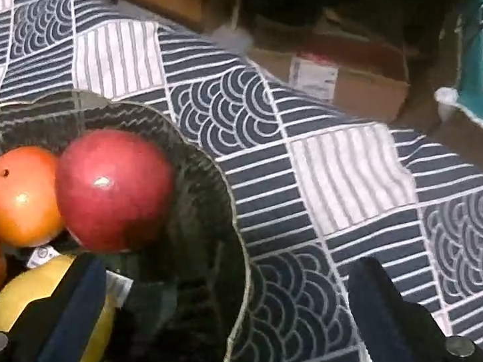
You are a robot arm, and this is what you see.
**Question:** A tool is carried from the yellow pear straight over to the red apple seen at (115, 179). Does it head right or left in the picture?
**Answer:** right

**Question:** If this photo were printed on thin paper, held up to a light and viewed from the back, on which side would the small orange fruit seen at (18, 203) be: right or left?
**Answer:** right

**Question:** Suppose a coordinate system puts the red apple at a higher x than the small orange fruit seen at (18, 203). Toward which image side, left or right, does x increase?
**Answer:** right

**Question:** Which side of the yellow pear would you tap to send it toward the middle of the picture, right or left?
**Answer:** left

